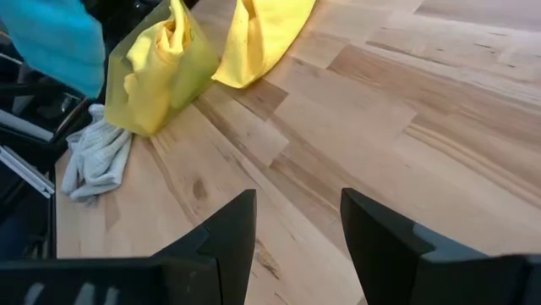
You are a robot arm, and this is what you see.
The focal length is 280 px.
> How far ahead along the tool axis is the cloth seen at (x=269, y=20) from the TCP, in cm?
Around 30.7 cm forward.
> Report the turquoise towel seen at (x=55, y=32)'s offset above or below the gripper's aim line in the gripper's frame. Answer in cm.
Move the gripper 7.5 cm up.
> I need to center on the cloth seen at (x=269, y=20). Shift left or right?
Left, I think.
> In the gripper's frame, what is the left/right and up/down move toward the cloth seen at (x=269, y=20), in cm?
Move the gripper 1.7 cm left and 9.3 cm up.
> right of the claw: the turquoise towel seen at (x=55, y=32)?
No.
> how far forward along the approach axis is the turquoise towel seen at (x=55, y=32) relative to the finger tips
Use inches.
Roughly 8.8 in ahead of the tips.
